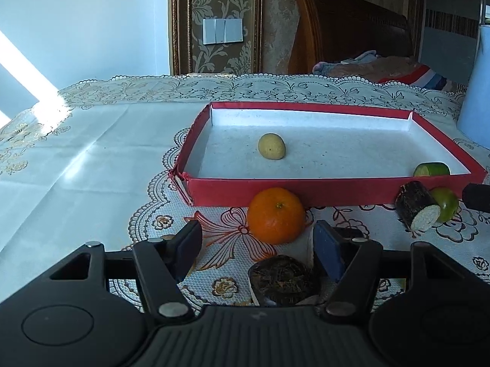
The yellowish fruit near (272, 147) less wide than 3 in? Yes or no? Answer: yes
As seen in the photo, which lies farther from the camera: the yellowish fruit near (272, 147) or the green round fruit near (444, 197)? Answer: the yellowish fruit
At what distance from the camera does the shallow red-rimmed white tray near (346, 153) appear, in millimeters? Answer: 339 mm
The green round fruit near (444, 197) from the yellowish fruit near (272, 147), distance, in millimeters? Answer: 185 mm
